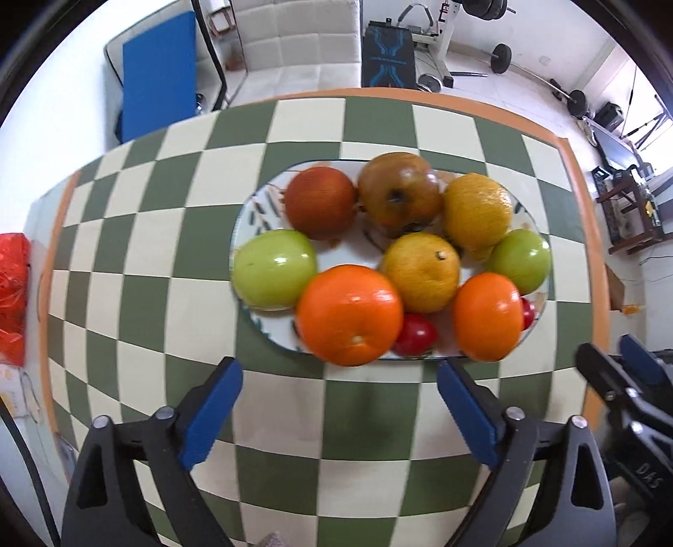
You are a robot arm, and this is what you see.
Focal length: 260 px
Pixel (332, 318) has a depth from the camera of 13.7 centimetres.
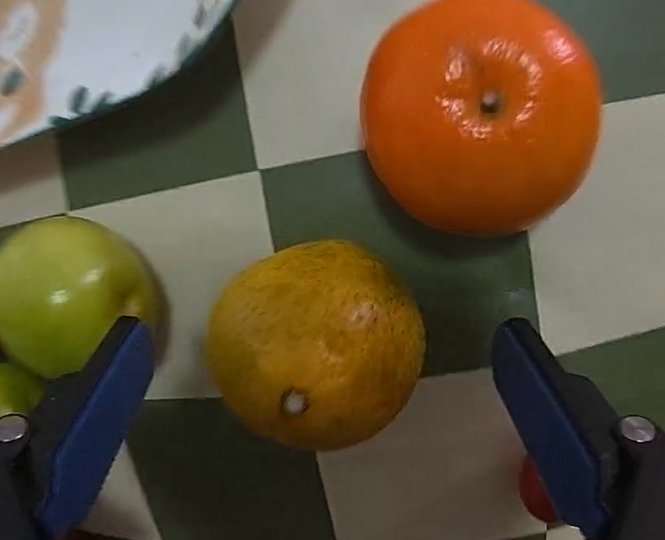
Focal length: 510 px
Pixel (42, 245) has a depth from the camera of 13.6 centimetres.
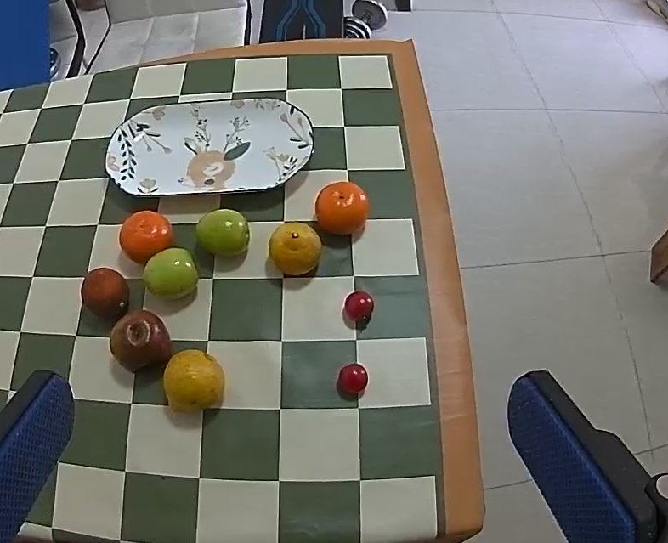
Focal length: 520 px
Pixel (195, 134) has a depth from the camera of 68.5 centimetres.
